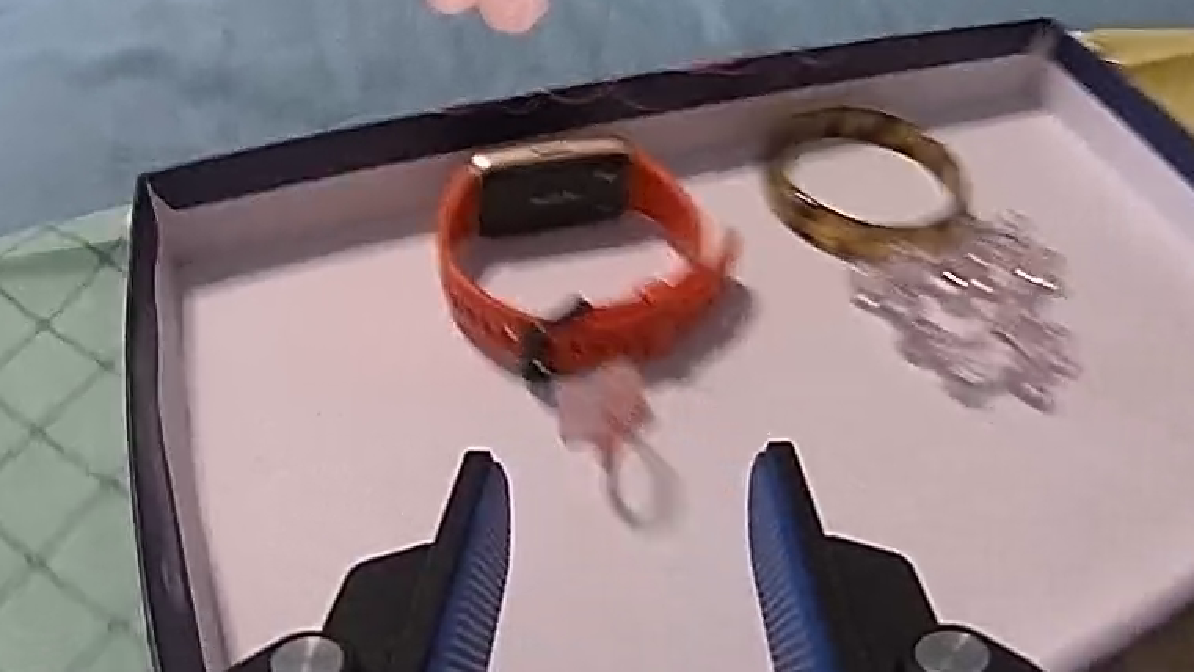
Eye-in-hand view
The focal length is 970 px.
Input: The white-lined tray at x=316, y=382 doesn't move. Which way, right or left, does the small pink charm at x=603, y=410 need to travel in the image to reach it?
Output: left
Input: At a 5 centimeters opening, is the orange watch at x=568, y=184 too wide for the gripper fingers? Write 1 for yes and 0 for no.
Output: 1
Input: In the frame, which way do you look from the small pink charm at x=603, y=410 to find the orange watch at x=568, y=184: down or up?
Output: up
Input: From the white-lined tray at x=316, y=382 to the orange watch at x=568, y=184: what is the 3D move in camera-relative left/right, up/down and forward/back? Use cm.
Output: 5.7 centimeters to the right, 4.7 centimeters up, 3.4 centimeters forward
